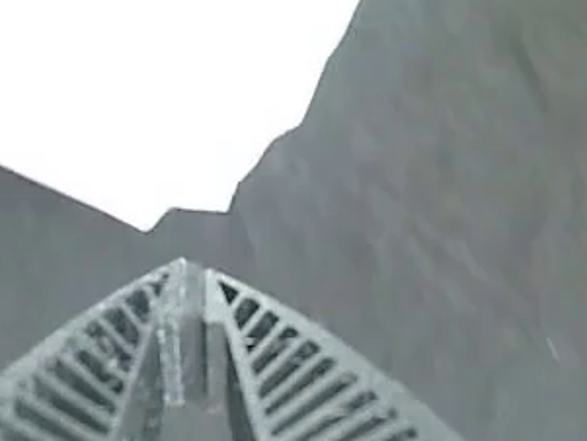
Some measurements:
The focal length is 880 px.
Estimate the distance between the camera and the spot at (250, 186).
(A) 211 mm
(B) 47 mm
(C) 99 mm
(D) 449 mm
-> A
The spot at (236, 110) is how far from the camera?
(A) 743 mm
(B) 319 mm
(C) 487 mm
(D) 209 mm
-> D
How far is the spot at (258, 143) from me, looking through this camera?
(A) 59 mm
(B) 396 mm
(C) 111 mm
(D) 210 mm
-> D
Work out how far the spot at (272, 55) is from the spot at (250, 186).
(A) 32 mm
(B) 20 mm
-> A
Camera distance of the spot at (357, 20)?
(A) 741 mm
(B) 394 mm
(C) 1396 mm
(D) 209 mm
-> D
Tell me how far into the scene the spot at (576, 63) sits, measured from the camera.
(A) 374 mm
(B) 72 mm
(C) 125 mm
(D) 216 mm
-> D
